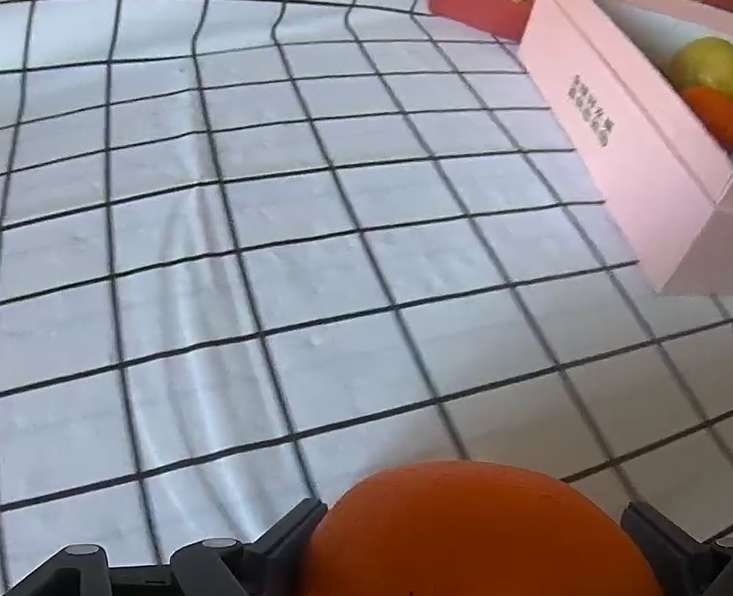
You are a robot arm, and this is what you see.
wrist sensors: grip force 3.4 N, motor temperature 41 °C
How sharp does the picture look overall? The picture is a little soft and lacks fine detail.
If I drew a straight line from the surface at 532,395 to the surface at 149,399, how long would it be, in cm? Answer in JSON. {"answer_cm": 12.3}
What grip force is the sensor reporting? 3.4 N
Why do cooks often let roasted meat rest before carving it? Resting helps the meat keep more of its juices when it is cut.
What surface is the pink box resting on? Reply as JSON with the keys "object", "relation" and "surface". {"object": "pink box", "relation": "on", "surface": "white cloth with a dark grid pattern"}
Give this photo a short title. Gripper at Work Over a Table
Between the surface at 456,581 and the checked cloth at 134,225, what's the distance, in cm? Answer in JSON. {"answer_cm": 18.5}
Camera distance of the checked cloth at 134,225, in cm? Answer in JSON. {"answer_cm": 22.8}
